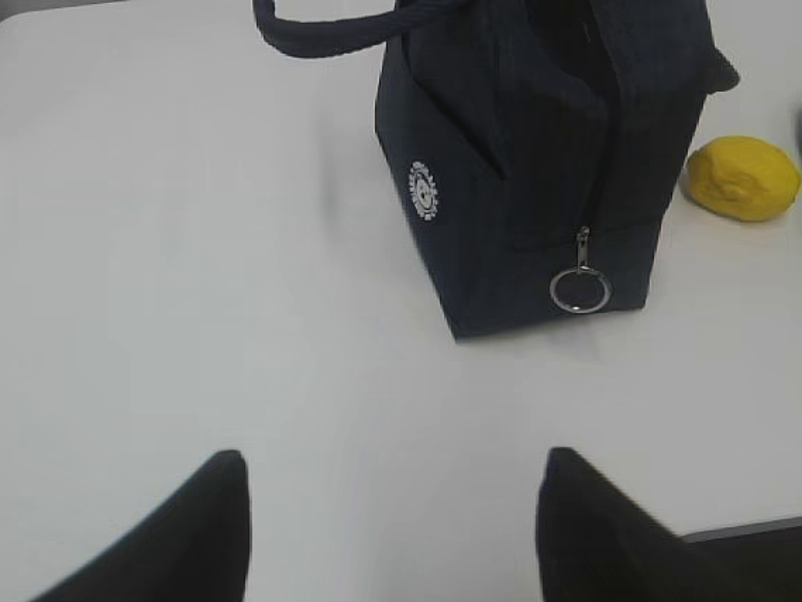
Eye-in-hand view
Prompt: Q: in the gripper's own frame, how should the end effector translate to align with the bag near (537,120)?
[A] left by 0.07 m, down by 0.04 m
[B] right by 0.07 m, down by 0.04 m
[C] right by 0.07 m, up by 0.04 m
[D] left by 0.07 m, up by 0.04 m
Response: [C] right by 0.07 m, up by 0.04 m

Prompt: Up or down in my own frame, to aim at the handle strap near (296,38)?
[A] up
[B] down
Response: [A] up

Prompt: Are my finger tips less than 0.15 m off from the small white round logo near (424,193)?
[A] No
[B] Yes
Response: [A] No

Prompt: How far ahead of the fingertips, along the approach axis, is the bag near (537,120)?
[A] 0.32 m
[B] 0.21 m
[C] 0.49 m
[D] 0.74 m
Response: [B] 0.21 m

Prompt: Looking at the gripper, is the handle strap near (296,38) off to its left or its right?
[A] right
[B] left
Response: [B] left

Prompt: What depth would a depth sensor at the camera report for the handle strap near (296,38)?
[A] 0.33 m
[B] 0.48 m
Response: [A] 0.33 m

